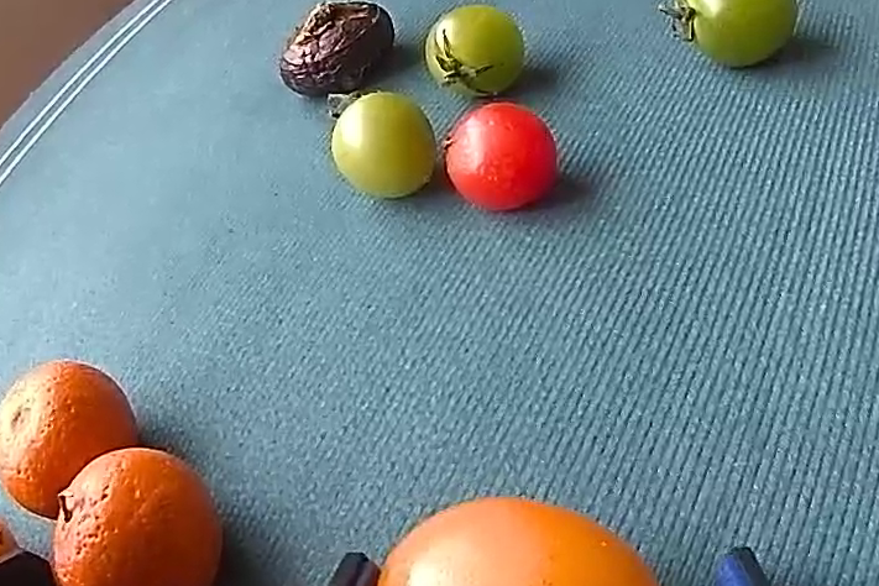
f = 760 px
To bring the dark wrinkled fruit at 345,40 toward the red cherry tomato at 496,151, should the gripper drag it rightward in the image?
Answer: yes
Which way would a fan aimed from the red cherry tomato at 496,151 at the dark wrinkled fruit at 345,40 push the air, right or left as seen by the camera?
Answer: left
